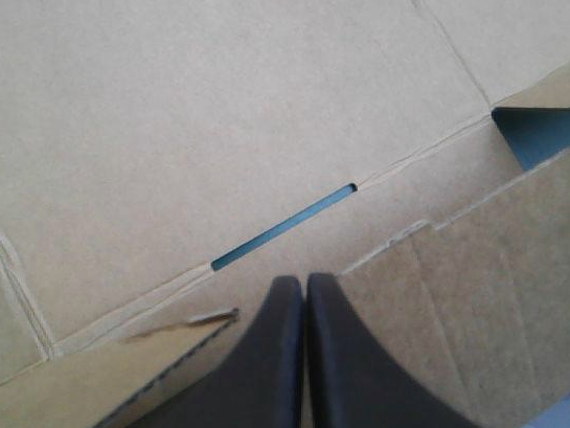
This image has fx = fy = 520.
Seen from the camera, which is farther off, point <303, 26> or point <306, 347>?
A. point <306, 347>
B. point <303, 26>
B
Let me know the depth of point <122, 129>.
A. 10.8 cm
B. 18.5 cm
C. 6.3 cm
B
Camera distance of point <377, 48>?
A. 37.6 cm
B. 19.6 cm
B
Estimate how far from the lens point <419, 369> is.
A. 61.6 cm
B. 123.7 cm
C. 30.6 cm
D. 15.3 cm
D
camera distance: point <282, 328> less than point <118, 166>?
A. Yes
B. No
A
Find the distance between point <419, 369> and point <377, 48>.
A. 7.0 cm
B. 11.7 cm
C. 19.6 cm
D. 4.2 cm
B
